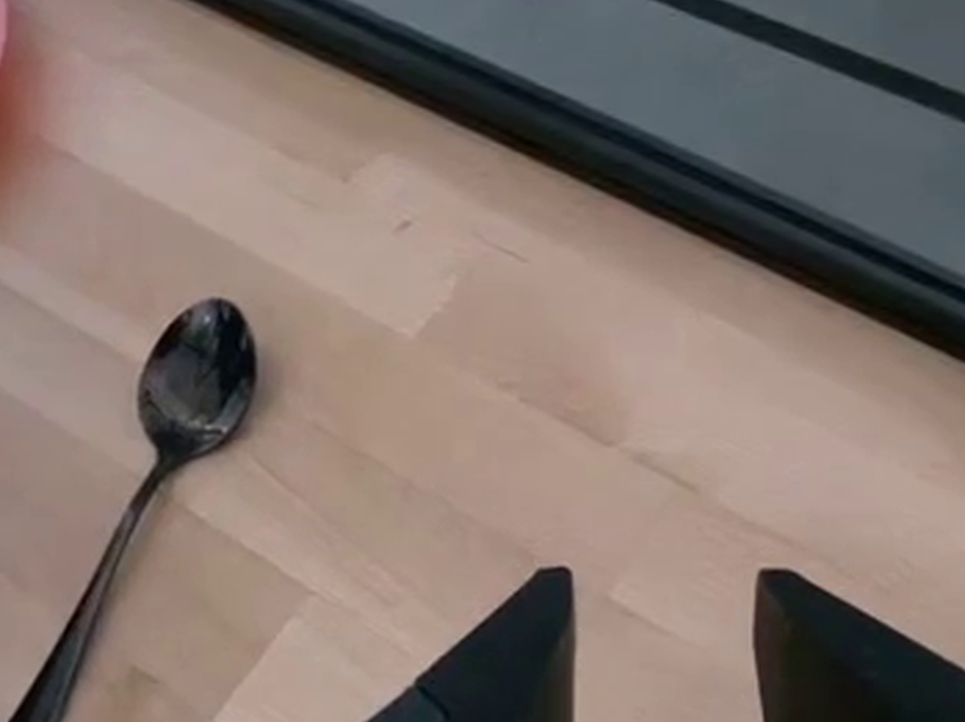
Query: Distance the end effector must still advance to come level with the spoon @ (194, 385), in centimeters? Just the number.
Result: 19.2
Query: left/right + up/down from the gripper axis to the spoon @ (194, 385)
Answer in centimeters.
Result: left by 14.0, then down by 2.0
